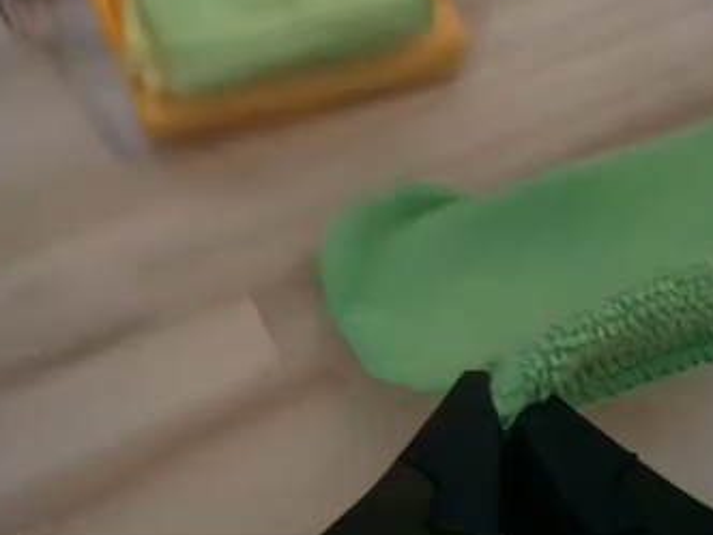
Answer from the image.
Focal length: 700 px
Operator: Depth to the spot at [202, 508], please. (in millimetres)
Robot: 340 mm
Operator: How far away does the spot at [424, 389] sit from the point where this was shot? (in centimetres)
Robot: 34.9 cm
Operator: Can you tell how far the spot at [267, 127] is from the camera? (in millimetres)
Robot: 417 mm
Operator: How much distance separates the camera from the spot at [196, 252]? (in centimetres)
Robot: 38.8 cm
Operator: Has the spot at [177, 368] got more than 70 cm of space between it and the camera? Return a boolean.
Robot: False
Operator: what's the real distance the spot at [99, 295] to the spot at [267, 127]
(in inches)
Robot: 5.2 in
